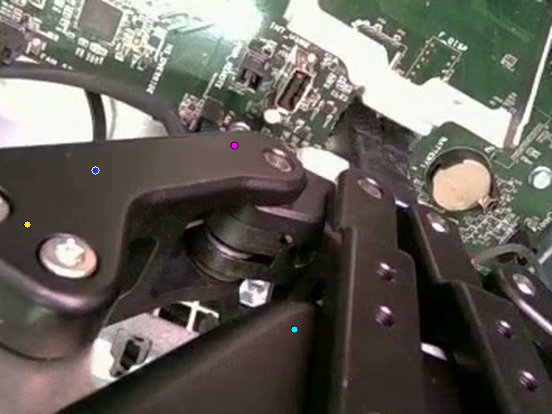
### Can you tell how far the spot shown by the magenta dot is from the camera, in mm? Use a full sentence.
The image puts the spot shown by the magenta dot at a depth of 111 mm.

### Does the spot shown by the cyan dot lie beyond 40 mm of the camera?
Yes

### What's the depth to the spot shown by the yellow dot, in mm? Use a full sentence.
The image puts the spot shown by the yellow dot at a depth of 74 mm.

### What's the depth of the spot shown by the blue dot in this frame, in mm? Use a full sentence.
The spot shown by the blue dot is at a depth of 89 mm.

